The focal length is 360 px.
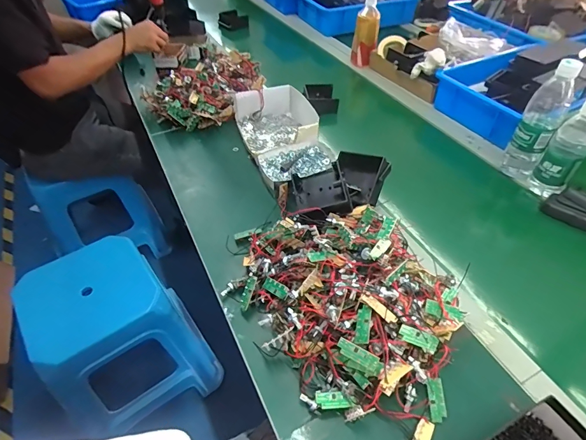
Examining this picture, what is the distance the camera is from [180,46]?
113.3 centimetres

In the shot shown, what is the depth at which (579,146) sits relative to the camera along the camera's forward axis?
0.635 m

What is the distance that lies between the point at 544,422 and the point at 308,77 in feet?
4.596

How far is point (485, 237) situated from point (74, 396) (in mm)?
1048

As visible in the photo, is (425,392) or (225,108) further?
(225,108)

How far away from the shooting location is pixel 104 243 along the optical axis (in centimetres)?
95.7

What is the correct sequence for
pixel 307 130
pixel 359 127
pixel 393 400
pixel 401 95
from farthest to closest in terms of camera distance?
pixel 359 127, pixel 401 95, pixel 307 130, pixel 393 400

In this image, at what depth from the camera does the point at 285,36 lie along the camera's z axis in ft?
4.730

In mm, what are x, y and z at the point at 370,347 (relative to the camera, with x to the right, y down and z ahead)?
(94, 155, 435)

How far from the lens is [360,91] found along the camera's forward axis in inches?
44.87

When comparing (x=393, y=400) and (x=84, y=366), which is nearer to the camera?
(x=393, y=400)

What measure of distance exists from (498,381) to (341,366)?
207mm

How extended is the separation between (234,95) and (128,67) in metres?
0.493

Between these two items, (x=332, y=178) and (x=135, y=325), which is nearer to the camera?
(x=332, y=178)

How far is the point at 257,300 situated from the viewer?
0.524m

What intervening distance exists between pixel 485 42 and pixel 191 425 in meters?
1.454

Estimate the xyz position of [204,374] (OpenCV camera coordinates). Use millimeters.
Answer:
(-275, 480, 1115)

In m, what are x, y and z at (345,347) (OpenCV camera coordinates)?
(0.060, 0.146, 0.411)

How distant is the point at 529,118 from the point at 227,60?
0.757 metres

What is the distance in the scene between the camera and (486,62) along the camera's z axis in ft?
3.082

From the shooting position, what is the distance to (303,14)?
1.425 meters

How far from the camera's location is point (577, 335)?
0.770 m

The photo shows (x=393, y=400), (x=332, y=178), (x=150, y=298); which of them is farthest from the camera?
(x=150, y=298)
